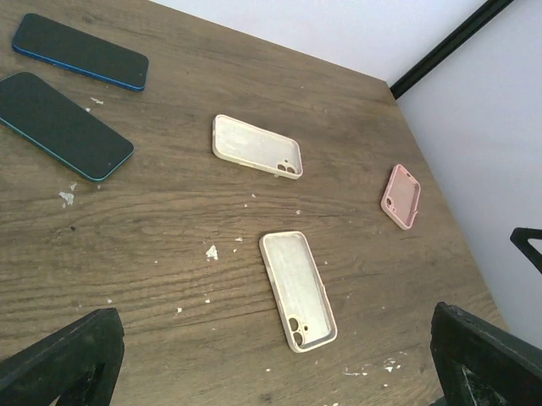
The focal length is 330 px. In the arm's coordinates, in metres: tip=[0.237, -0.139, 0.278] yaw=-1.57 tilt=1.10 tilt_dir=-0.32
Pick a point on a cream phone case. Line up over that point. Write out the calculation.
Cream phone case: at (303, 306)
Where the gripper would land: (118, 387)
Gap right in the picture ≈ 0.204 m
Gap up in the picture ≈ 0.100 m
Picture right, in the arm's axes = (cos(yaw), sin(yaw)) = (cos(-1.57), sin(-1.57)) = (0.001, -1.000)
Picture up, in the arm's axes = (-sin(yaw), cos(yaw)) = (1.000, 0.001)
Move = gap right × picture right + gap up × picture up = 0.204 × (0.001, -1.000) + 0.100 × (1.000, 0.001) = (0.100, -0.204) m
Goal = tip + move = (0.237, -0.139) + (0.100, -0.204) = (0.337, -0.343) m
Length of the move = √(0.100² + (-0.204)²) = 0.227 m
Lined up to begin with (within 0.02 m)? 0.227 ≥ 0.02, so no
